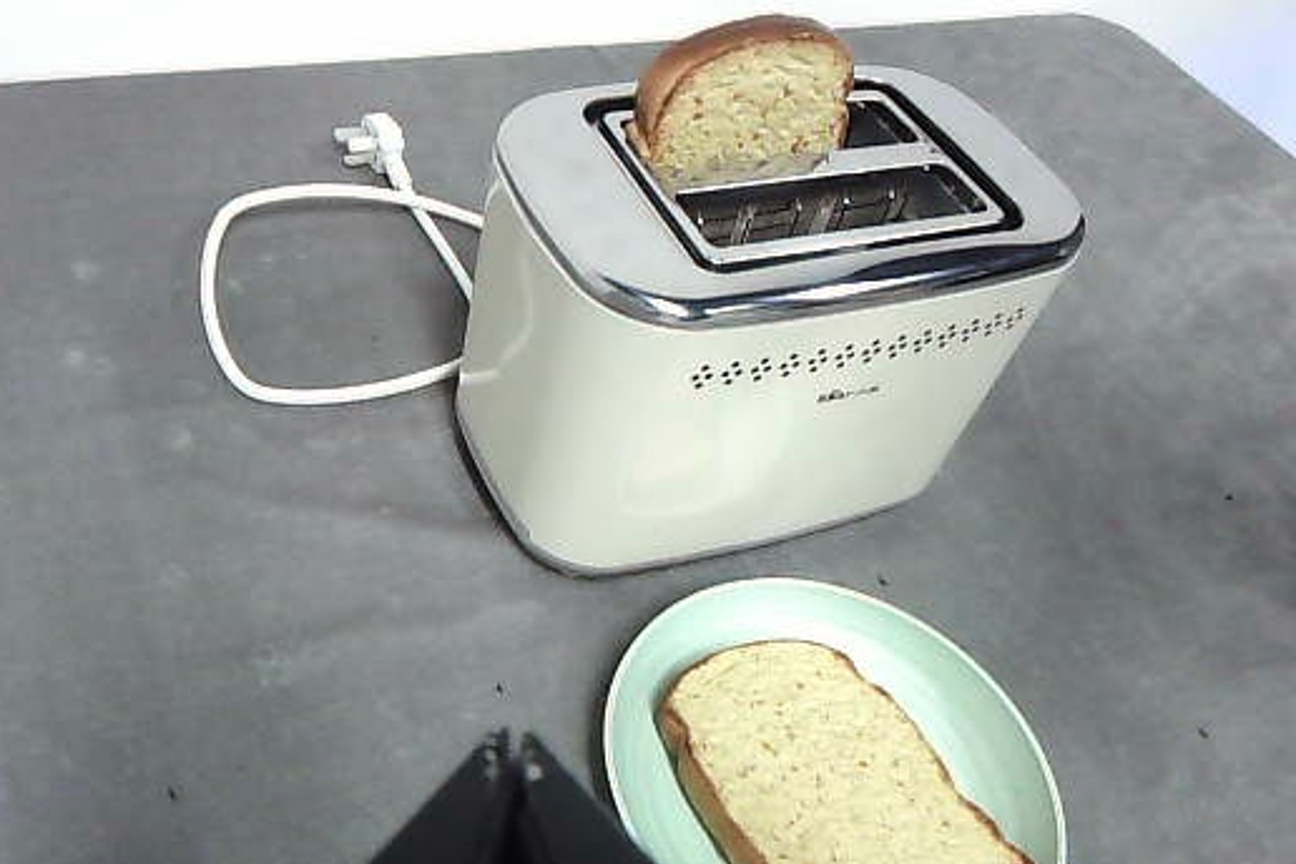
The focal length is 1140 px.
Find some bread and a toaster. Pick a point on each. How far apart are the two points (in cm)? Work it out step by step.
Bread: pixel (812, 779), depth ≈ 47.3 cm
Toaster: pixel (707, 370), depth ≈ 44.2 cm
Difference across the image ≈ 17.3 cm
Depth difference = 47.3 - 44.2 = 3.1 cm
Total distance = √(difference across the image² + depth difference²) = √(17.3² + 3.1²) = 17.6 cm
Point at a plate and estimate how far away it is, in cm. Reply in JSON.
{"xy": [963, 714], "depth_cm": 51.4}
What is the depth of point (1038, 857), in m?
0.470
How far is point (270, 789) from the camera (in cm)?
46.8
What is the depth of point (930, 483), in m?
0.634
